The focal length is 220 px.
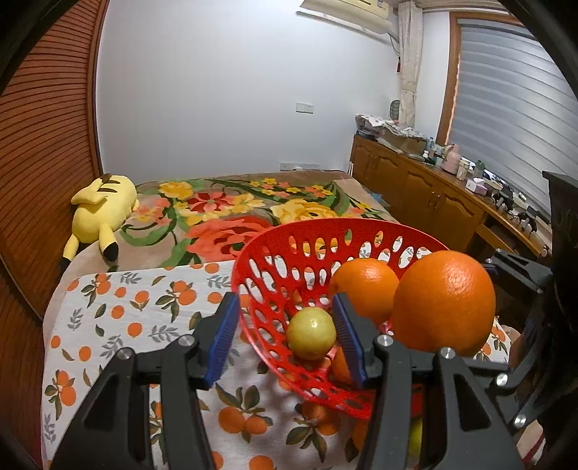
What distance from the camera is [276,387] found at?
7.11 inches

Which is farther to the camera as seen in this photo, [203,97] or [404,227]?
[203,97]

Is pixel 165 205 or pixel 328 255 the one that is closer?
pixel 328 255

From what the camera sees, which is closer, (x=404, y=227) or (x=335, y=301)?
(x=335, y=301)

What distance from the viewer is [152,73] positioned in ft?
3.872

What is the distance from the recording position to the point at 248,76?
1492mm

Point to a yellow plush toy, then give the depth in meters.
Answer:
[99, 210], 0.576 meters

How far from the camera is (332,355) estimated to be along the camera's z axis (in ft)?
0.695

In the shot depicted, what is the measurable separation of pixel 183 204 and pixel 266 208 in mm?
416

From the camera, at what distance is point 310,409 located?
16.4 centimetres

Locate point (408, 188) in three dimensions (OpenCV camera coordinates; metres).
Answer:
(0.949, -0.407, 1.525)

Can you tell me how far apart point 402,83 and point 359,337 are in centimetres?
238.0

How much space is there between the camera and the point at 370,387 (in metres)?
0.064

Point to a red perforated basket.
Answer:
(275, 260)

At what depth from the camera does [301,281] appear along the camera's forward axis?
0.852 feet

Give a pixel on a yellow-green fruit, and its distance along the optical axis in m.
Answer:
[311, 332], 0.190 m

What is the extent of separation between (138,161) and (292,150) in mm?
1492

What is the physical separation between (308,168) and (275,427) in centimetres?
225.9

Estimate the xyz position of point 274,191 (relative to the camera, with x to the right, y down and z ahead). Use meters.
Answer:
(-0.069, -0.268, 1.197)

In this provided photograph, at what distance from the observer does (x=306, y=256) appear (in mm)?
266
